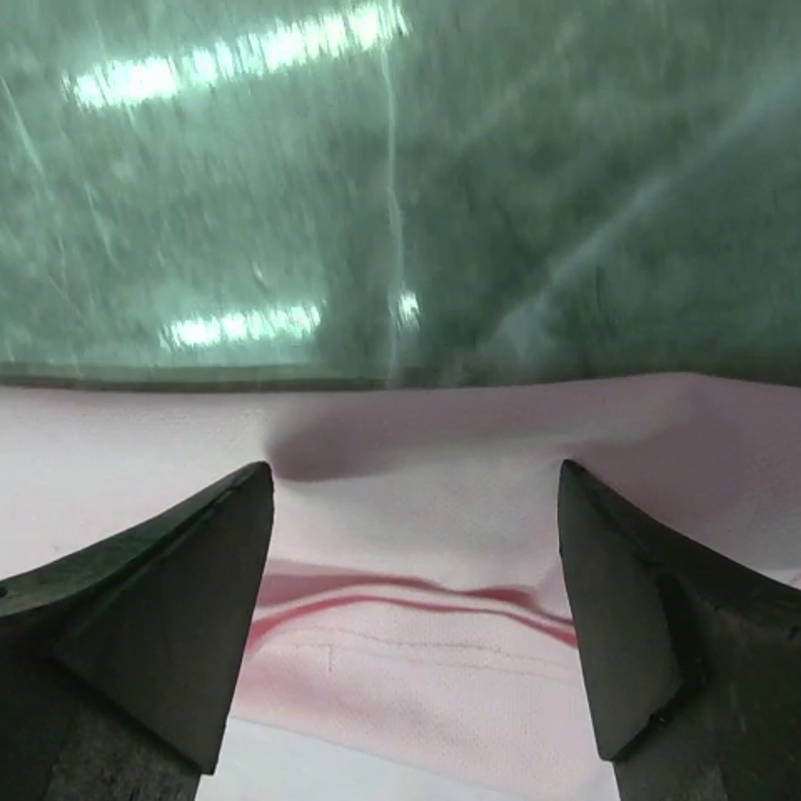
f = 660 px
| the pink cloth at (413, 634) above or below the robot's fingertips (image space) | below |
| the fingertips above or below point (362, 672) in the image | above |
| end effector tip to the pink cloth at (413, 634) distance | 2.4 inches |
